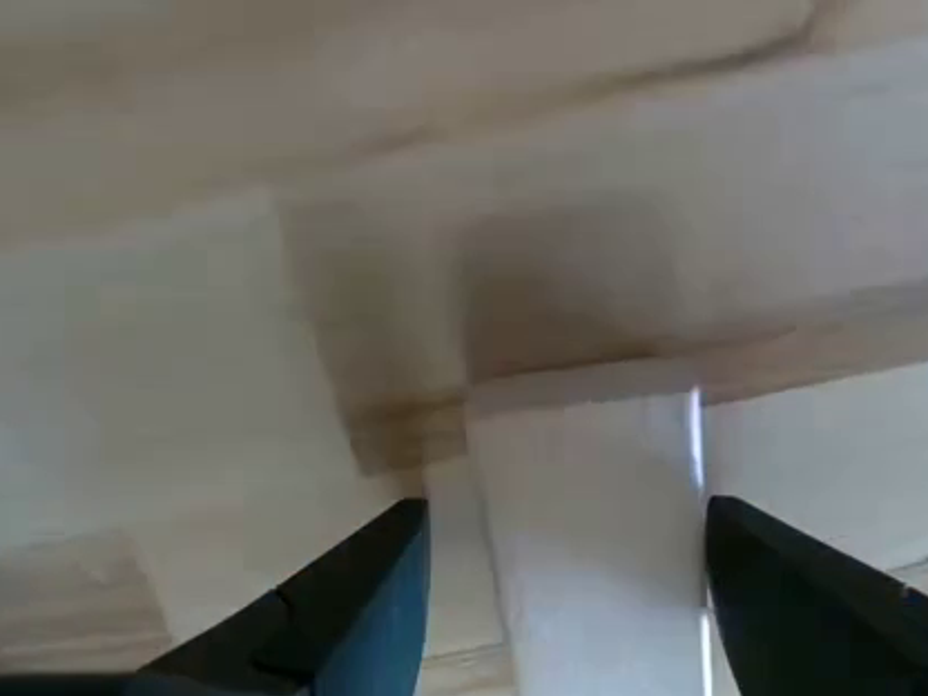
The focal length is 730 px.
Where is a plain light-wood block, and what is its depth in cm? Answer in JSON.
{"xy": [585, 436], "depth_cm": 9.3}
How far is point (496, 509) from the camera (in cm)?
9.6
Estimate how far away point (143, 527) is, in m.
0.11
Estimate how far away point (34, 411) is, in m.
0.10
